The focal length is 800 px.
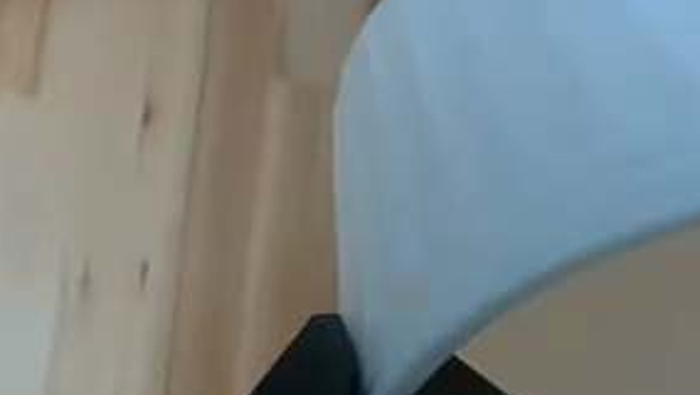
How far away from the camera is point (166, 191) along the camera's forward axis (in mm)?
380

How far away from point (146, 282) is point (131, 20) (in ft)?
0.42

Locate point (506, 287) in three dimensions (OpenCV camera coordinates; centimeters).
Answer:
(1.5, 0.9, 7.9)

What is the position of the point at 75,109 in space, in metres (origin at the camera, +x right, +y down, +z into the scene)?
(-0.133, -0.042, 0.376)

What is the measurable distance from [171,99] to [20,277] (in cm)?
11.1

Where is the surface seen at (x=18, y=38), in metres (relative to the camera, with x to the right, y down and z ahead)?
(-0.162, -0.077, 0.376)

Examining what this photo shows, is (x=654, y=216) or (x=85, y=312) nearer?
(x=654, y=216)

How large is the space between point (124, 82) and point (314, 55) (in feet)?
0.32

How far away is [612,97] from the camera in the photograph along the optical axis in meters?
0.09

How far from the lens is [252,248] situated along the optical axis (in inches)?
15.17

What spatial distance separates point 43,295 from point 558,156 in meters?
0.32

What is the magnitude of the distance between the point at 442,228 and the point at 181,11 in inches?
13.16

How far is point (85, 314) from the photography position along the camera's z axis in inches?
14.30

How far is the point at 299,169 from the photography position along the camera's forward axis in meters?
0.40

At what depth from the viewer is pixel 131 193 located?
376mm

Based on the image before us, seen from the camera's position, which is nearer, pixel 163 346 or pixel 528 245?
pixel 528 245

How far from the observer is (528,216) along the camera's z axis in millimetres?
83

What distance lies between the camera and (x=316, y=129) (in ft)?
1.32

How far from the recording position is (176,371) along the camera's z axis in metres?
0.37

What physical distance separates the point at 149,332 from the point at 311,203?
3.94 inches
